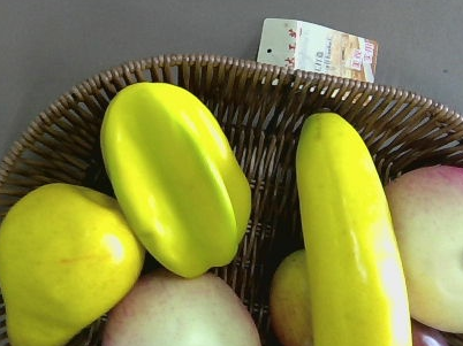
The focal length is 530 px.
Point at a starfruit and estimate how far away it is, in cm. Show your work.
Location: (180, 183)
Endpoints: (131, 85), (218, 264)
Size in the image = √((218 - 131)² + (264 - 85)²) = 199 px
True size ≈ 10.0 cm
Distance from the camera = focal length · true size / size in the image = 530 · 10.0 / 199 = 26.6 cm
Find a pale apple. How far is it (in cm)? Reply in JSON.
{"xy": [458, 224], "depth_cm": 24.8}
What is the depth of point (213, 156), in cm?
25.5
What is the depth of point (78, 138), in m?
0.301
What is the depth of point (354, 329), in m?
0.232
